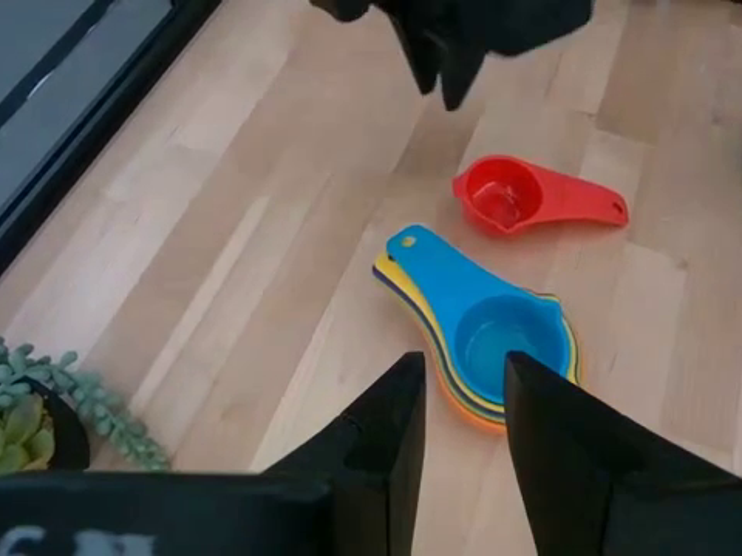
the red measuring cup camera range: 38.0cm
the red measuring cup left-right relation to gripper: right
